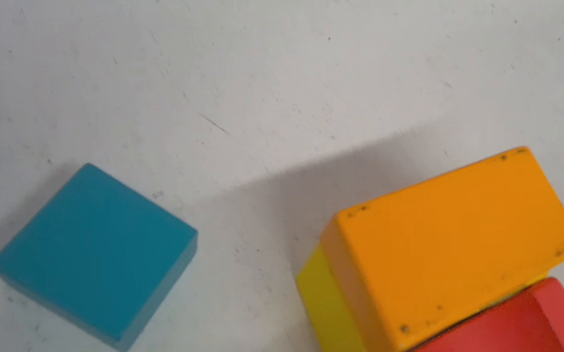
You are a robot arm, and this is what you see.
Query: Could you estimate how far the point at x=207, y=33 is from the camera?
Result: 0.163 m.
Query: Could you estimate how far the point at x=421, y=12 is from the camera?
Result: 0.193 m.
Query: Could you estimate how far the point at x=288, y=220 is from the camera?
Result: 0.137 m.
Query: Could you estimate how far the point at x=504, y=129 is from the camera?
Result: 0.172 m.
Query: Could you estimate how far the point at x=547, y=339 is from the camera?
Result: 0.107 m.
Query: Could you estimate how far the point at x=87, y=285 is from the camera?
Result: 0.107 m.
